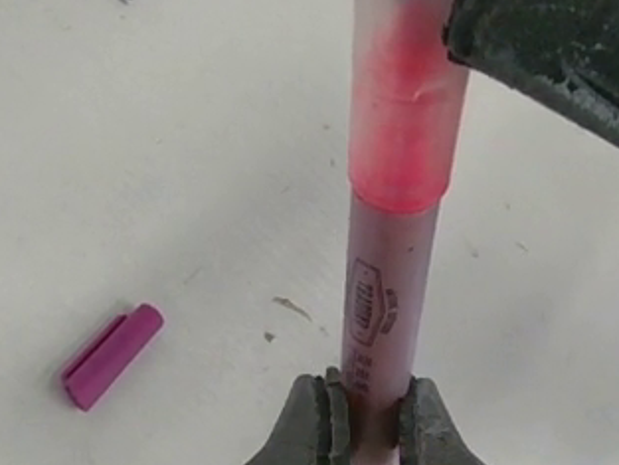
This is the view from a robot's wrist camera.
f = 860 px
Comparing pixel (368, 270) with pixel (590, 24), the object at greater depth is pixel (368, 270).
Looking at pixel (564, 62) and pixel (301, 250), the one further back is pixel (301, 250).
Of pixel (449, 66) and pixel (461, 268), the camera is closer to pixel (449, 66).
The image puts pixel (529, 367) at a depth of 377 mm.
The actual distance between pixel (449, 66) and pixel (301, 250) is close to 261 mm.
